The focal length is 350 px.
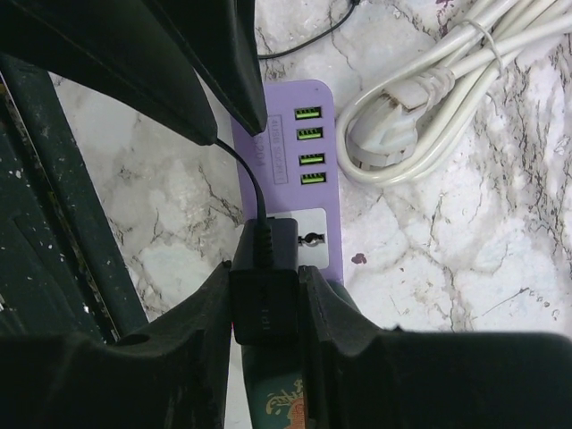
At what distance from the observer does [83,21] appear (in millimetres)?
61

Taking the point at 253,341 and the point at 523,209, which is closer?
the point at 253,341

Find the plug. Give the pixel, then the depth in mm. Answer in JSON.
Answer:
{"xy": [264, 313], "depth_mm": 133}

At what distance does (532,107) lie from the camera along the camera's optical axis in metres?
0.203

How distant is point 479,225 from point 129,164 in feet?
0.707

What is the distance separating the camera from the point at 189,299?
0.096m

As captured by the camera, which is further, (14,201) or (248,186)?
(14,201)

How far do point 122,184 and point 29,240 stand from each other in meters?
0.067

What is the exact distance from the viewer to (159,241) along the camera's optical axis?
207 mm

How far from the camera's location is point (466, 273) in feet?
0.764

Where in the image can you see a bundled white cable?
(420, 107)

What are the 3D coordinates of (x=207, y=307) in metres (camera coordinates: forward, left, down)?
(0.089, 0.021, 0.023)

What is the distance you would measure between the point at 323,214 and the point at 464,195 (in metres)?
0.101

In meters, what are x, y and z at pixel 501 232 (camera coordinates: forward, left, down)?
(0.226, -0.139, 0.010)

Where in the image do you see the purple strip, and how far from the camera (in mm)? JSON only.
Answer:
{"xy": [286, 99], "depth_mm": 158}

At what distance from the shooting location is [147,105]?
85 mm

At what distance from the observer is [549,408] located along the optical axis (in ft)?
0.096

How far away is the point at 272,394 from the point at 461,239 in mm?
160

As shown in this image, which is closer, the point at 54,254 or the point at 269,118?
the point at 269,118

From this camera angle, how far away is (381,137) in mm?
162

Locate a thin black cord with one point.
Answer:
(257, 193)
